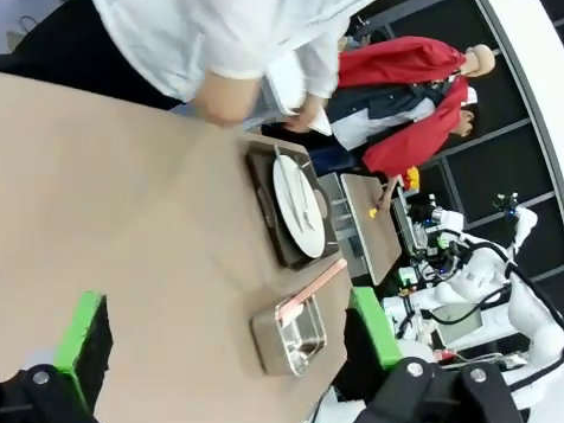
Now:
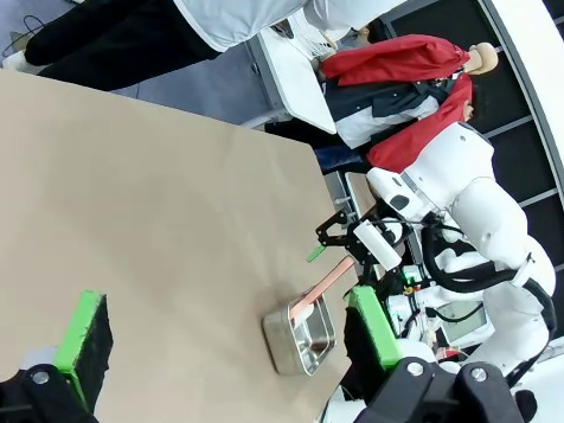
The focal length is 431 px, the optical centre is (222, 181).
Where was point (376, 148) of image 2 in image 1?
[371, 150]
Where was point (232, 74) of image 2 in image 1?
hidden
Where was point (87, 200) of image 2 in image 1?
[75, 201]
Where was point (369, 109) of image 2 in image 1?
[365, 111]
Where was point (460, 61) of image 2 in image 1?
[456, 63]
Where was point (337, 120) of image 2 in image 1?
[332, 121]
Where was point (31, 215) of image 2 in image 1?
[20, 214]
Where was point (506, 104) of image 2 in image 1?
[504, 107]
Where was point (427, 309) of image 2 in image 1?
[422, 311]
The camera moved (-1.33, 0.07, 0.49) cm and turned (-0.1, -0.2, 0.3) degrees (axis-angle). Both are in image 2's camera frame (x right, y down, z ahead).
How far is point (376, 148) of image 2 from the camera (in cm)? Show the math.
In image 1: (371, 150)
Lens distortion: too large to triangulate
Estimated depth: about 195.5 cm
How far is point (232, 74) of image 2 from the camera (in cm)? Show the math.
In image 1: hidden, so can't triangulate
Estimated depth: about 317.5 cm
